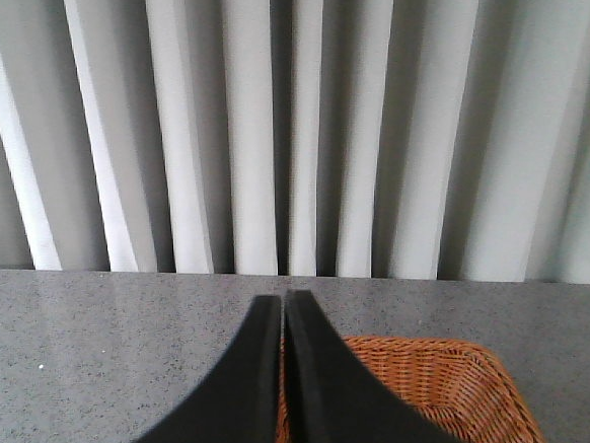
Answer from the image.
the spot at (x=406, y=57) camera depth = 59.7 cm.
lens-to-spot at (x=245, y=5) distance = 56.6 cm.
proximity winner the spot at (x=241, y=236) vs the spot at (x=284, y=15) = The spot at (x=284, y=15).
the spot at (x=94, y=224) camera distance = 74.0 cm.
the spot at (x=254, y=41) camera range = 58.3 cm.
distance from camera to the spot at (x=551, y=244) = 71.9 cm.
